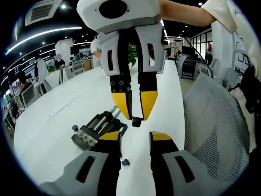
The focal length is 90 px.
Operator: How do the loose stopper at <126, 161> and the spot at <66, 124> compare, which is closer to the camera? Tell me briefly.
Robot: Should be the loose stopper at <126, 161>.
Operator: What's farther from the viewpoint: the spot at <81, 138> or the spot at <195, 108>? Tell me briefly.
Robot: The spot at <195, 108> is further away.
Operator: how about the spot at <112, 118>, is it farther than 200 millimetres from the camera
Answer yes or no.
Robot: Yes
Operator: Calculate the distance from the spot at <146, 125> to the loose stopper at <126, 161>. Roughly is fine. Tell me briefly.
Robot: Estimated: 141 millimetres.
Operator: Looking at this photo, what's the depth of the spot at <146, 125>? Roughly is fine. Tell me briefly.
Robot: The spot at <146, 125> sits about 274 millimetres away.
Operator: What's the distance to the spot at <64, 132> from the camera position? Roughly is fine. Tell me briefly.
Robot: Roughly 231 millimetres.
